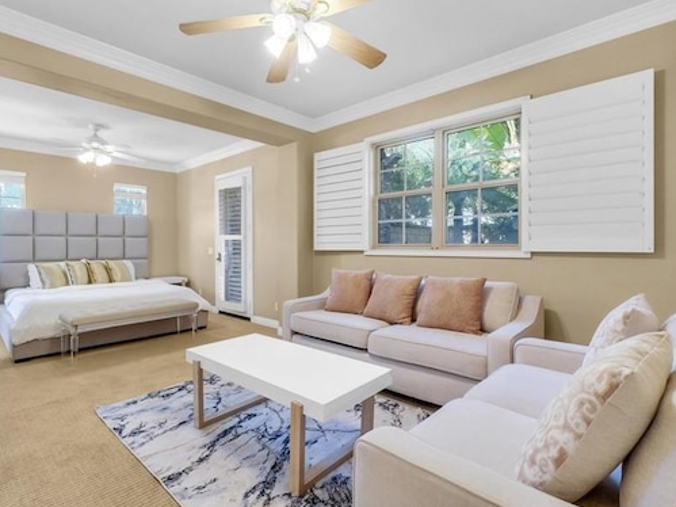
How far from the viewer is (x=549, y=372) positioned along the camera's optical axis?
2054mm

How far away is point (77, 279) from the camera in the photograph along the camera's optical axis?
182 inches

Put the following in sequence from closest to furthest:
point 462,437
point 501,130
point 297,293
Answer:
1. point 462,437
2. point 501,130
3. point 297,293

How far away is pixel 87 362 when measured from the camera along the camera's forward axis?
3.30m

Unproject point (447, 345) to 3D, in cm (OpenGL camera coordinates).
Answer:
(72, -61, -252)

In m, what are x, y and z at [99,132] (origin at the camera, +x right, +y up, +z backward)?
(-3.21, 1.63, -4.46)

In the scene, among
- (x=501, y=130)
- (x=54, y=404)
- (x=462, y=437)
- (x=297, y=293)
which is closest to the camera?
(x=462, y=437)

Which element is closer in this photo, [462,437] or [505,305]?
[462,437]

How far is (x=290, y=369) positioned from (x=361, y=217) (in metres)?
2.34

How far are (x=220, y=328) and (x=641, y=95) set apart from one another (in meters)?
4.67

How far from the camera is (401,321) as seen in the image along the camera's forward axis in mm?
3158

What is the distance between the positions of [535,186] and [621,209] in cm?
55

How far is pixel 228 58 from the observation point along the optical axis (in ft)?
9.38

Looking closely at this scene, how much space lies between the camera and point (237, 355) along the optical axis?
219cm

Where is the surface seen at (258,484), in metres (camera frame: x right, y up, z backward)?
(-0.40, -1.12, -1.74)

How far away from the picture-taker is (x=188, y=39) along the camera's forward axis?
8.44 feet

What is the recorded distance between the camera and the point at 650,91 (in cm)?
253

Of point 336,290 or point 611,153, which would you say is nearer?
point 611,153

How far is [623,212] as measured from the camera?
104 inches

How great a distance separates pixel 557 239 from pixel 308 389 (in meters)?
2.27

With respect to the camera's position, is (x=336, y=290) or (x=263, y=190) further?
(x=263, y=190)

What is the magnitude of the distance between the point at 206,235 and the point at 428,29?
473 centimetres

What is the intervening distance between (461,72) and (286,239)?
8.44 feet
